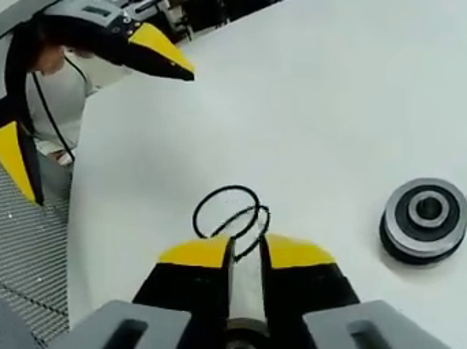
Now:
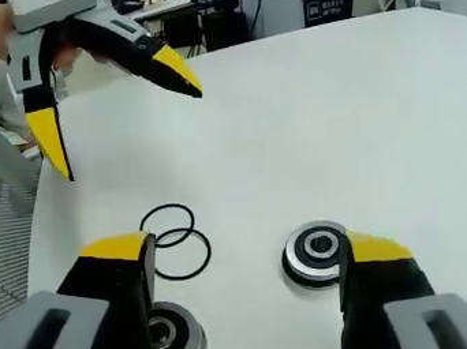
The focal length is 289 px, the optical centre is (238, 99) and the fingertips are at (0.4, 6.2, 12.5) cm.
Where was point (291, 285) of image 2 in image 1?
[396, 267]
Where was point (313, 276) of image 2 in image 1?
[423, 252]
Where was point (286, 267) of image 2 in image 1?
[387, 245]
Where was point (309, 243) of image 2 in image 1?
[414, 209]
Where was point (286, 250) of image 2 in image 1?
[385, 221]
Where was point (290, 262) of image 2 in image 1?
[392, 237]
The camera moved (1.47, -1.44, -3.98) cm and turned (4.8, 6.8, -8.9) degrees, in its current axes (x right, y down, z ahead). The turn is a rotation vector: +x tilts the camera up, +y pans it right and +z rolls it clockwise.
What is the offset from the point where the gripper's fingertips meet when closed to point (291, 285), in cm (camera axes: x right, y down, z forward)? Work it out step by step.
Match in image 1: (396, 267)
Lens distortion: too large to triangulate
Depth ≈ 14.0 cm
Right of the camera ≈ 3.1 cm
Down from the camera ≈ 10.7 cm
Offset = (right, down, depth) - fingertips = (3.1, 10.7, 14.0) - (0.4, 6.2, 12.5) = (2.7, 4.5, 1.5) cm
Would closing now pinch that exact spot? no
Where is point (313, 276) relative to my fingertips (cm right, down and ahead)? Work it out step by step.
Match in image 1: (423, 252)
Lens distortion: too large to triangulate
Depth ≈ 12.9 cm
Right of the camera ≈ 4.0 cm
Down from the camera ≈ 9.4 cm
Offset = (right, down, depth) - fingertips = (4.0, 9.4, 12.9) - (0.4, 6.2, 12.5) = (3.6, 3.2, 0.4) cm
Would closing now pinch that exact spot? no
